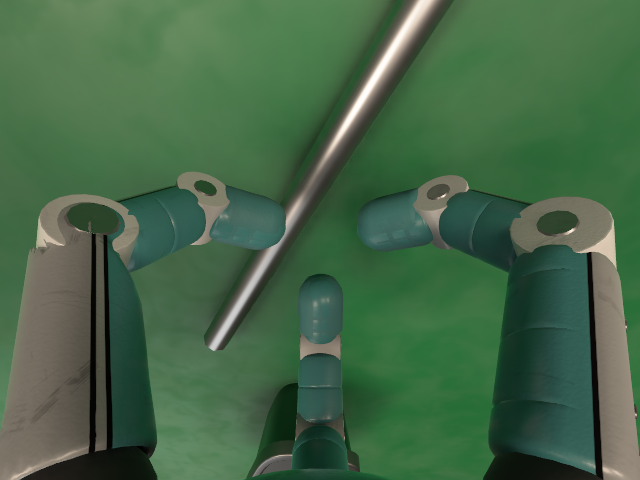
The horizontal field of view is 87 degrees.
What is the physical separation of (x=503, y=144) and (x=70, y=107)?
7.04 inches

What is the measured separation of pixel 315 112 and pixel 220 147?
0.044 meters

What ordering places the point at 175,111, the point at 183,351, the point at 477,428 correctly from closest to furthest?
the point at 175,111 → the point at 183,351 → the point at 477,428

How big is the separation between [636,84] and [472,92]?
61 millimetres

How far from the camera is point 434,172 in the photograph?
15.1 cm

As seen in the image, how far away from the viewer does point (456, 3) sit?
4.48 inches

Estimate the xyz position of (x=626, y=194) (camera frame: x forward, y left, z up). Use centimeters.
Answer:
(15.6, -14.1, 2.1)

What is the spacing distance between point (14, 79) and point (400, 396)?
292mm

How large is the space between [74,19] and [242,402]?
0.263m

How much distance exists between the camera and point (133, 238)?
0.240 feet

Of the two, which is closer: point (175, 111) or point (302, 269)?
point (175, 111)

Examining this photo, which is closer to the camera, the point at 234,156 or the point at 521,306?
the point at 521,306

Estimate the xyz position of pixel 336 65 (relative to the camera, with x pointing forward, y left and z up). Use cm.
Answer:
(12.6, -0.6, 6.5)

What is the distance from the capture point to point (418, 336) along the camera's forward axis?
221mm

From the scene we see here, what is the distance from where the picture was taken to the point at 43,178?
156 mm

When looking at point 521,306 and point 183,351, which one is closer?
point 521,306

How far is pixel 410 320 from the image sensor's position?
21.1cm

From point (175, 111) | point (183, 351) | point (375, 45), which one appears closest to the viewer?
point (375, 45)

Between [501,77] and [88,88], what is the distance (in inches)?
6.25

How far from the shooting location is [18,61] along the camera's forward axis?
12.7cm

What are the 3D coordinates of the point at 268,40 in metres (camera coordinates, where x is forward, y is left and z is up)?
(0.121, 0.018, 0.072)

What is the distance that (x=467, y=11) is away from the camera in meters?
0.115

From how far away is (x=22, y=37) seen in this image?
0.400 feet
